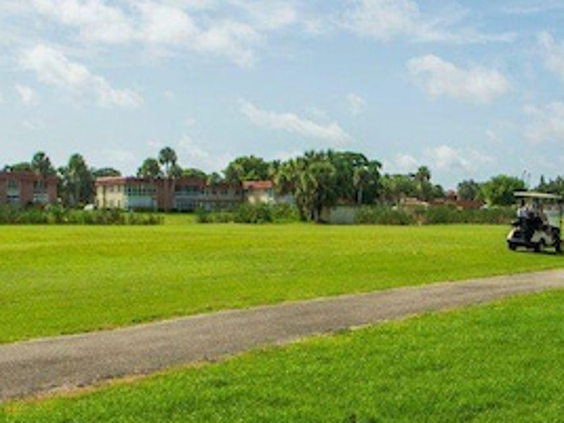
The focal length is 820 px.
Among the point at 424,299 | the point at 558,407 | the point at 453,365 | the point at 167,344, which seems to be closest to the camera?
the point at 558,407

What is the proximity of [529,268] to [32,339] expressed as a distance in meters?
18.9

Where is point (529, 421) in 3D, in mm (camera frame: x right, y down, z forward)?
(2374, 2024, 7694)

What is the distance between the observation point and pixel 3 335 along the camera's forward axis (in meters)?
13.9

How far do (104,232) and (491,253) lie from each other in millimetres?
34762

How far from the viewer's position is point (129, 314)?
53.7 feet

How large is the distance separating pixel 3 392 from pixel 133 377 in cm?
149

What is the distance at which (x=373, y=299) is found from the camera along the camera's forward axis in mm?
18534

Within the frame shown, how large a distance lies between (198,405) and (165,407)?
345 millimetres

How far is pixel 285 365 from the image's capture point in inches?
409

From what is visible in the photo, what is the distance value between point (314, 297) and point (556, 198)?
65.8ft

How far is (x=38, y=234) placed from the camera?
5804 cm

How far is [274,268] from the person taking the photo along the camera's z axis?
2764 cm

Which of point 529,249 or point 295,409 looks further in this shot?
point 529,249

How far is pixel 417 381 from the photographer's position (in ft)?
30.5

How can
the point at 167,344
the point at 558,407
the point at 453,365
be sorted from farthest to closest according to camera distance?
1. the point at 167,344
2. the point at 453,365
3. the point at 558,407

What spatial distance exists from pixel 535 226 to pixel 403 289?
1730 cm

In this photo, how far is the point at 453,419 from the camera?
787 centimetres

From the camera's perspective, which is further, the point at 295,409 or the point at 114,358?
the point at 114,358

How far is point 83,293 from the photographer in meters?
20.6

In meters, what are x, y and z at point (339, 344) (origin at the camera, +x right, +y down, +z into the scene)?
(0.87, 1.95, 12.05)

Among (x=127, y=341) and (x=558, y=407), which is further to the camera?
(x=127, y=341)

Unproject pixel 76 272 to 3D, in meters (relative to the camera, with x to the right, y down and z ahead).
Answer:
(-6.50, 1.97, 27.29)
